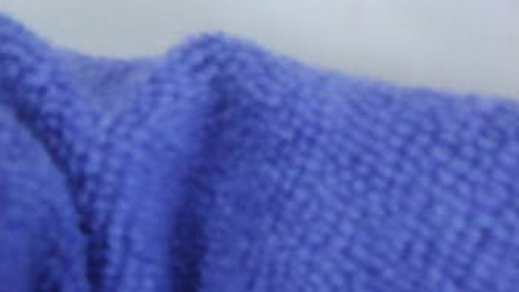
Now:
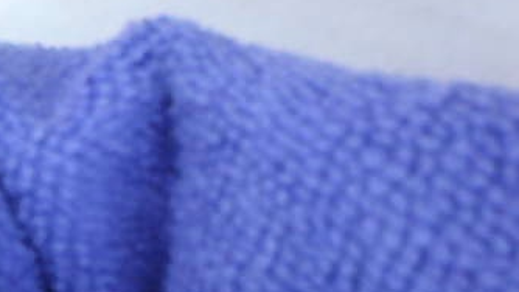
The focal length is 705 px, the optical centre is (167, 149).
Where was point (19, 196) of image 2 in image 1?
moved
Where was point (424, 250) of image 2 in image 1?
moved
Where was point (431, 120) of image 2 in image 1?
moved
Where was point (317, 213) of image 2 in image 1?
moved
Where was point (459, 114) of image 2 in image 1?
moved
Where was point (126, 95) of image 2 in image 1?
moved
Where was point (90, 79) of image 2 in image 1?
moved
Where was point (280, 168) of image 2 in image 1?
moved
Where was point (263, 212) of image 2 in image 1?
moved
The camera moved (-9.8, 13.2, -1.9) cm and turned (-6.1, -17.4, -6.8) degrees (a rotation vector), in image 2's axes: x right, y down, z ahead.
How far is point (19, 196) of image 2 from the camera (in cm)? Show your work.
In image 1: it moved, so can't triangulate
Depth by eye ≈ 7.8 cm
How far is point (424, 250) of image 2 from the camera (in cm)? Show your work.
In image 1: it moved, so can't triangulate
Depth by eye ≈ 7.0 cm
